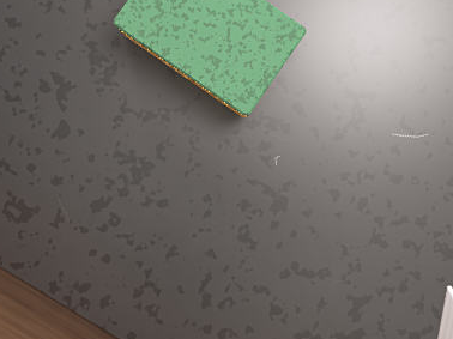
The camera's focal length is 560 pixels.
**Question:** How far must I push the gripper forward so the fingertips line up with the sponge? Round it.
**Answer:** 20 cm along the approach axis.

**Question:** Do I correct left or right to get aligned with pixel (270,182)?
**Answer:** Right, as far as I can tell.

**Question:** Q: how far are the fingertips from pixel (195,250)? Round it.
**Answer:** Approximately 21 cm.

**Question:** Please estimate how far pixel (270,182) lies ahead of the gripper tips along its pointing axis. Round it.
**Answer:** About 19 cm along the axis.

